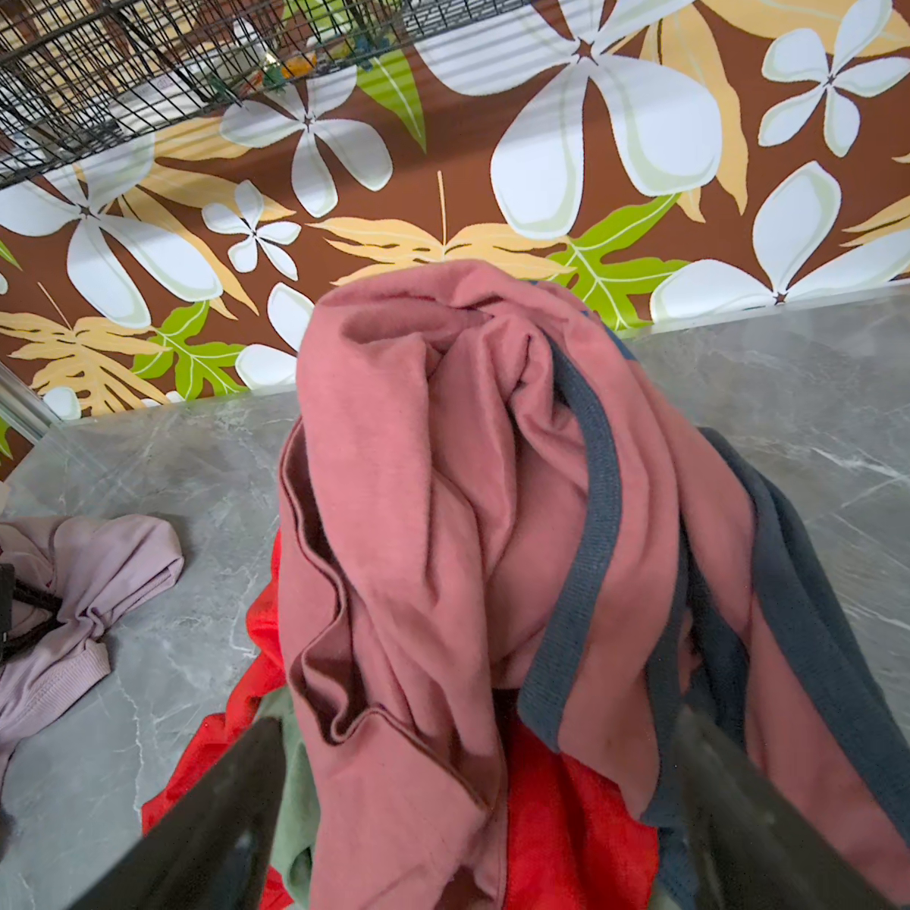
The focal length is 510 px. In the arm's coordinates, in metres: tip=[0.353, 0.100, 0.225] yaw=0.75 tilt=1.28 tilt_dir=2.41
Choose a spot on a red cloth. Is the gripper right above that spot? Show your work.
Red cloth: at (579, 851)
Spot straight below the gripper: (576, 873)
Offset right in the image: about 0.002 m
Offset up in the image: about 0.008 m
Image right, in the arm's axes = (cos(yaw), sin(yaw)) = (cos(0.75), sin(0.75)) = (0.732, 0.682)
Image up, in the arm's axes = (-sin(yaw), cos(yaw)) = (-0.682, 0.732)
Move = offset right * image right + offset up * image up = 0.002 * (0.732, 0.682) + 0.008 * (-0.682, 0.732) = (-0.004, 0.007) m
Target = tip + move = (0.353, 0.100) + (-0.004, 0.007) = (0.349, 0.107) m
Distance to move = sqrt((-0.004)^2 + 0.007^2) = 0.008 m
Lined up (within 0.02 m)? 0.008 < 0.02, so yes
